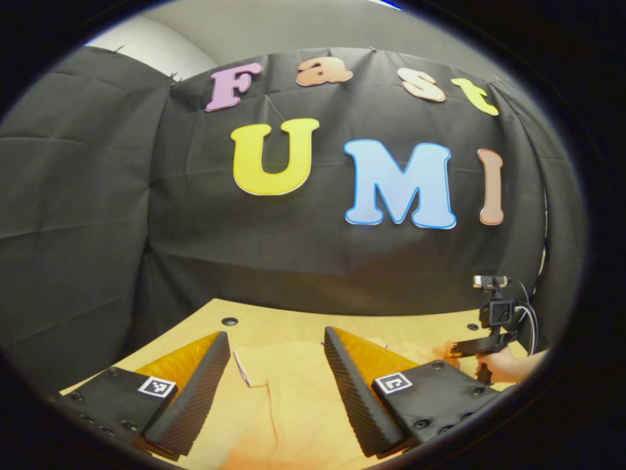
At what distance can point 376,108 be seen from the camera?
2.154ft

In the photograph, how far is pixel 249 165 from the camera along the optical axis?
2.479ft

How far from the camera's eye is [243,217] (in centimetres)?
75.3

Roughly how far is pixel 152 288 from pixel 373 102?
1.45m

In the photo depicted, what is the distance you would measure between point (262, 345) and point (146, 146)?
3.999 feet

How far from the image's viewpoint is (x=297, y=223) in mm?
727

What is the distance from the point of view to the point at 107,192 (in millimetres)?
575

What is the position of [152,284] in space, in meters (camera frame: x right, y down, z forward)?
(-0.821, 0.299, 0.816)

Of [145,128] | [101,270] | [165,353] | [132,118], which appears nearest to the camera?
[165,353]

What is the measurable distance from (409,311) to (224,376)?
67.0 cm

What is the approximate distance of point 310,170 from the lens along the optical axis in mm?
722

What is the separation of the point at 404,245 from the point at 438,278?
0.708 ft

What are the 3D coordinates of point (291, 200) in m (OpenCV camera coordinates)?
(-0.073, -0.141, 0.730)

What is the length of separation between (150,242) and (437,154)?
52.51 inches

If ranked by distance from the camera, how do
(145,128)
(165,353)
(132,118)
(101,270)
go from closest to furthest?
(165,353)
(101,270)
(132,118)
(145,128)

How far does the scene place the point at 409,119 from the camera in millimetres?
633

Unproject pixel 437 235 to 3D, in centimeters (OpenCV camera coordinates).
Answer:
(44.6, 0.1, 64.8)

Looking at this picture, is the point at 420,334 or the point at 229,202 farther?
the point at 229,202

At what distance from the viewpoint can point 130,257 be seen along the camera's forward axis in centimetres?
70.6

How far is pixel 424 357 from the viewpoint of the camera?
0.44 meters

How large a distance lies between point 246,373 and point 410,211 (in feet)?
2.36

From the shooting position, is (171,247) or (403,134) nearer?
(403,134)

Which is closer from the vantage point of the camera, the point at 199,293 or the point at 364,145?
the point at 364,145
